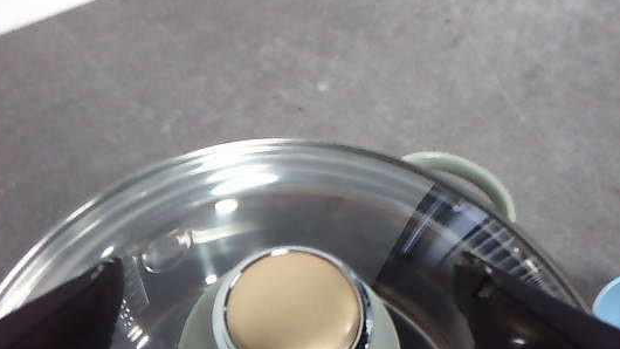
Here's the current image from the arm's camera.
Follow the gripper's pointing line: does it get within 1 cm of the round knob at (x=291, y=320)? No.
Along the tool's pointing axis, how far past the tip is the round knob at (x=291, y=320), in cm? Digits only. 1.4
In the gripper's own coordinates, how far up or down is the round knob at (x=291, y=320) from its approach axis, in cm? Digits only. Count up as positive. -2.5
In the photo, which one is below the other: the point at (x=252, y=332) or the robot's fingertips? The point at (x=252, y=332).
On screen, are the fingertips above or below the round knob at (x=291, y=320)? Above.
